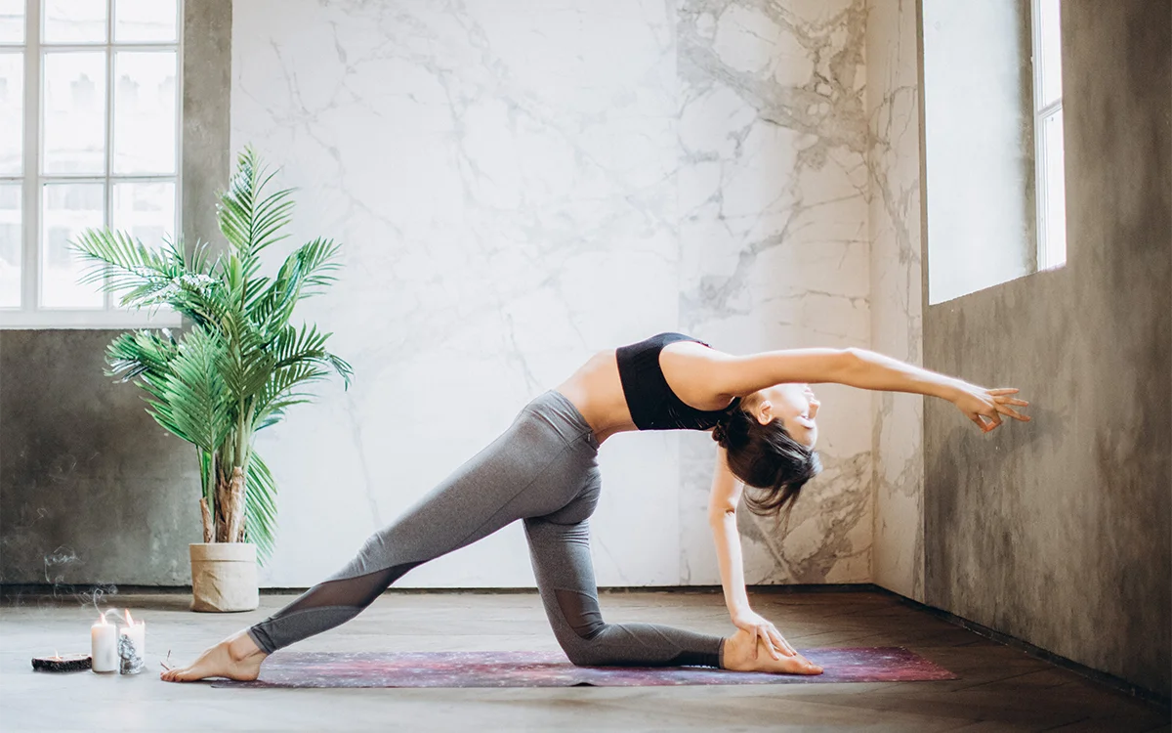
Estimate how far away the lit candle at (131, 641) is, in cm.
247.5
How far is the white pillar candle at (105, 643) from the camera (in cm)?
249.8
